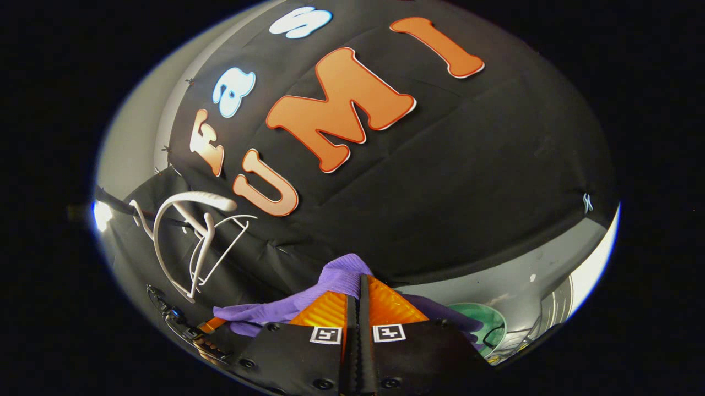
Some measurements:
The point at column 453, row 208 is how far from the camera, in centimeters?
60.5 cm
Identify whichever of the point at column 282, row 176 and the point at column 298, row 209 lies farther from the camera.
The point at column 298, row 209
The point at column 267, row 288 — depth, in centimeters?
96.6 cm
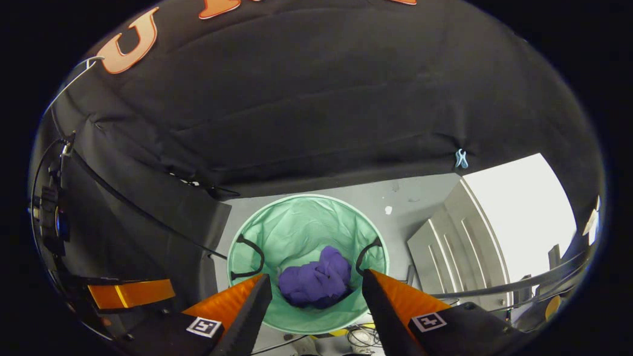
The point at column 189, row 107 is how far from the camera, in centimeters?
58.1 cm
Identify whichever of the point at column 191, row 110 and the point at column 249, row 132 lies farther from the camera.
The point at column 249, row 132
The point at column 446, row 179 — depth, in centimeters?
111.0 cm
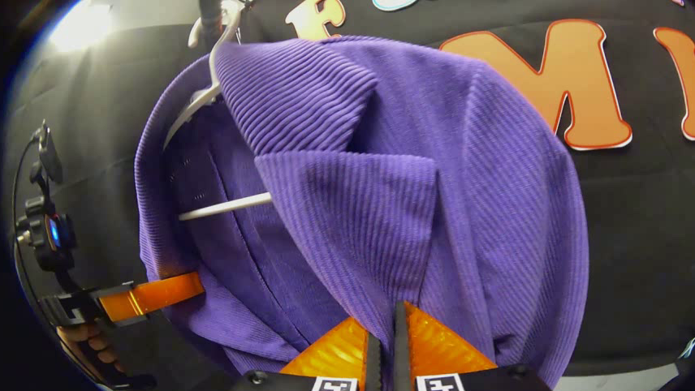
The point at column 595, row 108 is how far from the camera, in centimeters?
30.3 cm
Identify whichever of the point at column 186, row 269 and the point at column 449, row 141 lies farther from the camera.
The point at column 186, row 269
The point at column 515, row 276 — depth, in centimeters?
12.2 cm
